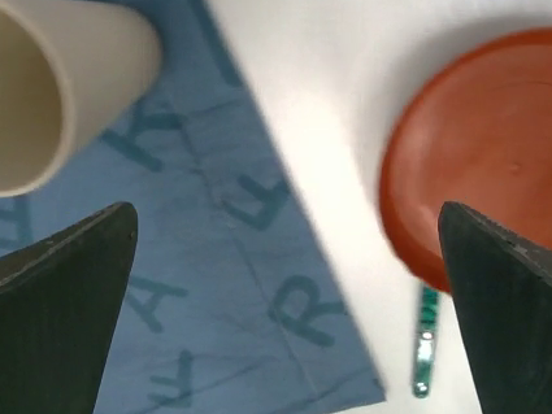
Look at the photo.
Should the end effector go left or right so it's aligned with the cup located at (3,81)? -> Left.
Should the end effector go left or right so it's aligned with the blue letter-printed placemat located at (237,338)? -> Left.
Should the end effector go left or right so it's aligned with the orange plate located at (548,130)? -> Right.
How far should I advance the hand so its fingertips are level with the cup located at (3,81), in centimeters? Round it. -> Looks like 11 cm.
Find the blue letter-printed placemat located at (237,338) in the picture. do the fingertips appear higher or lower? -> The fingertips are higher in the picture.
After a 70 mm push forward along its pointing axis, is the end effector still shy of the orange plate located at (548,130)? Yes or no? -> yes
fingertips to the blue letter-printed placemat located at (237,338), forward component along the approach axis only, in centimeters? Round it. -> Approx. 5 cm.
